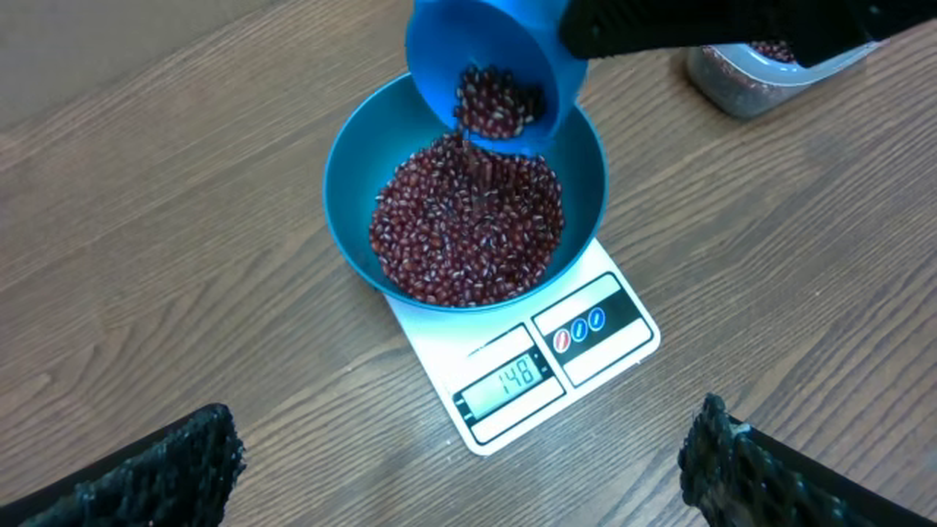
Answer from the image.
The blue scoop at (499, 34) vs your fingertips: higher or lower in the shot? higher
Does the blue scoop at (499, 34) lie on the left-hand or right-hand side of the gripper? right
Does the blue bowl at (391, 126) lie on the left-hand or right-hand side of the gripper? left
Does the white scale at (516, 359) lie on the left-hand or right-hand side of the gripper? right
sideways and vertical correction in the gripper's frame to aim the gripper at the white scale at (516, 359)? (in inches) right 1.2, down 5.0
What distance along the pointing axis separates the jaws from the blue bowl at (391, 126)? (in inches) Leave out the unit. 10.3
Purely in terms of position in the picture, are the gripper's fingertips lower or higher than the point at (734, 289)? lower
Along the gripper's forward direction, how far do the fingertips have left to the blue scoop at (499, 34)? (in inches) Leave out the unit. 6.6
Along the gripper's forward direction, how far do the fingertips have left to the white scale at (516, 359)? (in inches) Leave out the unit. 7.5
